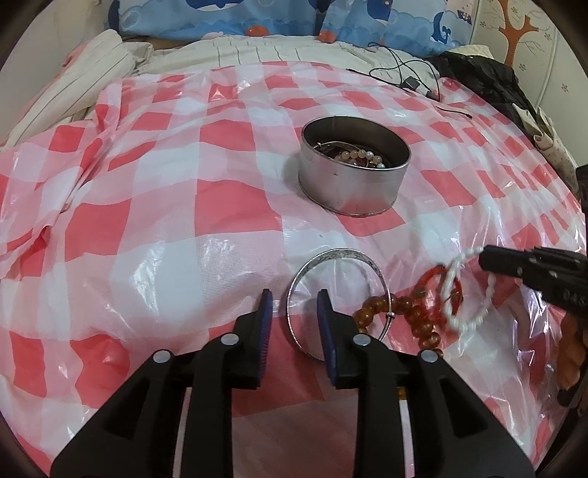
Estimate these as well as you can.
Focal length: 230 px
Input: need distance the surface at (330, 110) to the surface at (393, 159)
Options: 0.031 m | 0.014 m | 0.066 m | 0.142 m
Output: 0.142 m
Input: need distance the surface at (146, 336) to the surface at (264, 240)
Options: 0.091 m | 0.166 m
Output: 0.091 m
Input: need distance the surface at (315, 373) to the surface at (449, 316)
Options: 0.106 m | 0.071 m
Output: 0.106 m
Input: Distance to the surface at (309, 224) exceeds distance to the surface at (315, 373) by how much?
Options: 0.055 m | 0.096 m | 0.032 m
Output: 0.055 m
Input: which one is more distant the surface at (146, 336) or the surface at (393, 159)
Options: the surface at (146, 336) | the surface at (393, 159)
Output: the surface at (393, 159)
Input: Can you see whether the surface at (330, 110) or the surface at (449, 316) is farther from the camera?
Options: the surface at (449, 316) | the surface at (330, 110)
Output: the surface at (330, 110)
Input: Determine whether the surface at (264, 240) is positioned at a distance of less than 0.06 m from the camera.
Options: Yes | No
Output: No
